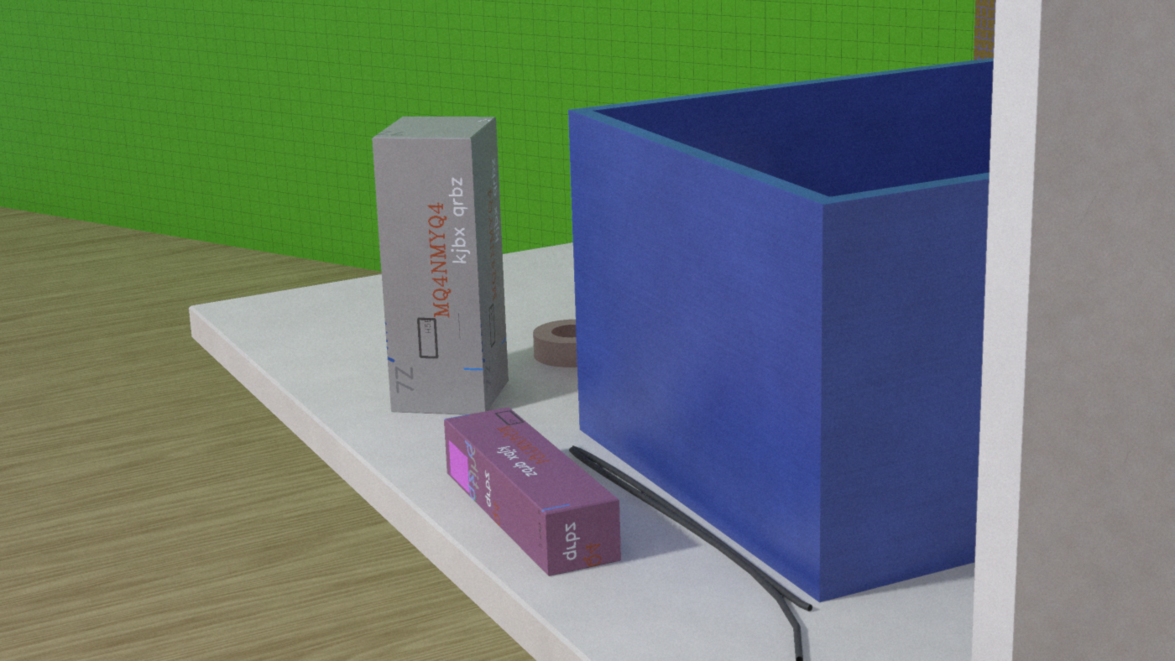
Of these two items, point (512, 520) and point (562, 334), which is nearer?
point (512, 520)

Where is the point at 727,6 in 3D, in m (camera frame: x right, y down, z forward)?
(0.286, -0.663, 3.717)

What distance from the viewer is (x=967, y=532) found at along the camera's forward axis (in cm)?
100.9

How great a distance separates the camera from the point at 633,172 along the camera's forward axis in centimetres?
109.7

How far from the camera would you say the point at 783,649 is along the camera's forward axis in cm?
92.7

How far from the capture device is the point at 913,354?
95.9 cm

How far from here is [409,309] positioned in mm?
1252

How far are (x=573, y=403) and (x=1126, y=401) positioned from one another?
723 millimetres

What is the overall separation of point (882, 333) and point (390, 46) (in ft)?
11.256

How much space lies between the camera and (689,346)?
106.6 centimetres

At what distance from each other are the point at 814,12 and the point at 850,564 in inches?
108.44

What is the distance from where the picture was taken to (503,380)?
4.326ft

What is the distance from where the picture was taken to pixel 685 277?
1057 millimetres

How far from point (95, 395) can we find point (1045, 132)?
3.323 metres

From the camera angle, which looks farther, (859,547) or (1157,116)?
(859,547)

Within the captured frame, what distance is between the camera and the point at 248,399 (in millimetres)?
3608

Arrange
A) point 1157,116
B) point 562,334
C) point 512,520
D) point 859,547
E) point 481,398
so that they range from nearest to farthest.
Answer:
point 1157,116, point 859,547, point 512,520, point 481,398, point 562,334

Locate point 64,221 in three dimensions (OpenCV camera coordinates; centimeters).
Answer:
(-145.9, -30.5, 506.5)

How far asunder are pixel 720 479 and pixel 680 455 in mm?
49

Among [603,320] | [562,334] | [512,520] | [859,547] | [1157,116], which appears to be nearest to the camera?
[1157,116]

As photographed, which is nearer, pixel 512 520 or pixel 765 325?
pixel 765 325

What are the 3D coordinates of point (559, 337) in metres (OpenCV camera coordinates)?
(-0.021, 0.005, 1.367)

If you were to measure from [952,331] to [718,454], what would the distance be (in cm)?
16.4
